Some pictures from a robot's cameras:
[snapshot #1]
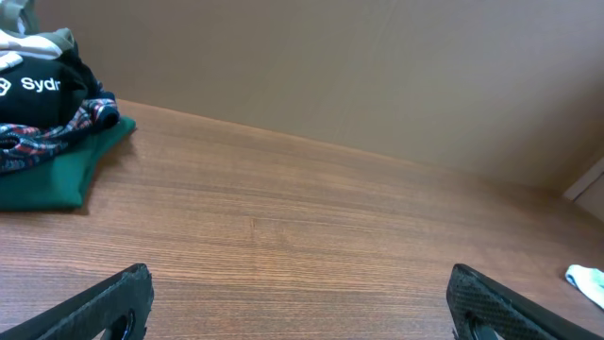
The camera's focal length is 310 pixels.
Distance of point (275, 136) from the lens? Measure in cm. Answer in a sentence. From the viewpoint of this photo, point (275, 136) is 60.9cm away.
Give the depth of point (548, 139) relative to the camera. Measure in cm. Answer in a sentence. Point (548, 139) is at a depth of 77.5cm.
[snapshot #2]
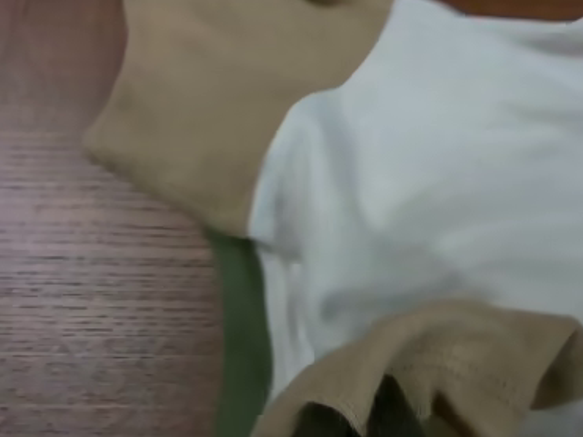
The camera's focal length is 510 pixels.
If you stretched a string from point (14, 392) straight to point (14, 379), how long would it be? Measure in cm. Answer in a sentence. The vector from point (14, 392) to point (14, 379) has a length of 0.4cm.
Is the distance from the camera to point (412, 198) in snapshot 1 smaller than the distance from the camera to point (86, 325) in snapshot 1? no
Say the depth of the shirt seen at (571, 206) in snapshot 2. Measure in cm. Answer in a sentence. From where the picture was taken, the shirt seen at (571, 206) in snapshot 2 is about 16.1cm away.
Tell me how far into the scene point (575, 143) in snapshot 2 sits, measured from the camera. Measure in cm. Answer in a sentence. The range from the camera to point (575, 143) in snapshot 2 is 16.7cm.
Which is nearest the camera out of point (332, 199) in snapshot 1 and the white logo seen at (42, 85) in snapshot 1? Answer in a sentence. Weighing point (332, 199) in snapshot 1 against the white logo seen at (42, 85) in snapshot 1 for camera distance, the nearer is the white logo seen at (42, 85) in snapshot 1.
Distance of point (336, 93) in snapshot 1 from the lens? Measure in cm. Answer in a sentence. Looking through the camera, point (336, 93) in snapshot 1 is about 60.8cm away.
